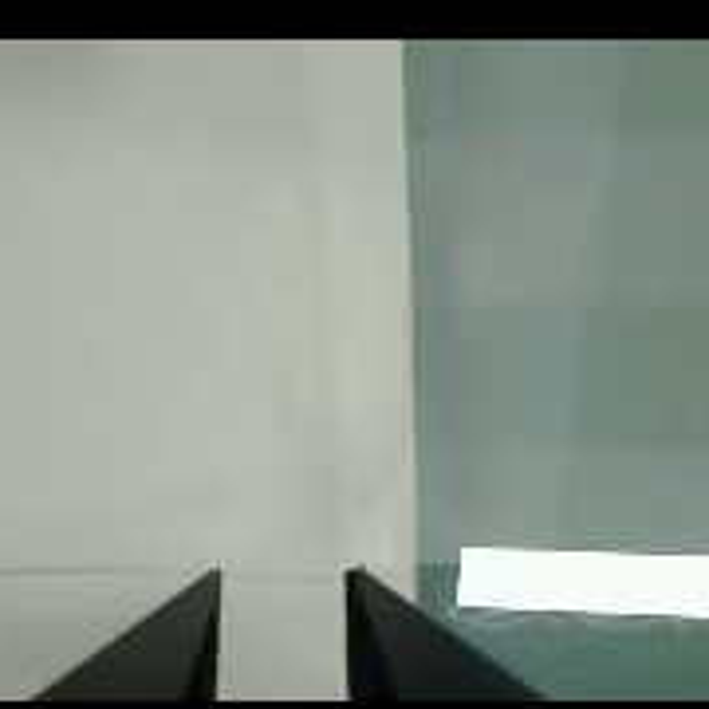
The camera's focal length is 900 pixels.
What's the camera depth reading for the spot at <580, 647>? 27.9cm
Please report the distance between the lens and the spot at <474, 470>. 25.1cm
Estimate the distance that separates the spot at <533, 470> and the spot at <285, 254>. 9.2cm
At what distance from the camera does the spot at <533, 470> appear? 25.1cm
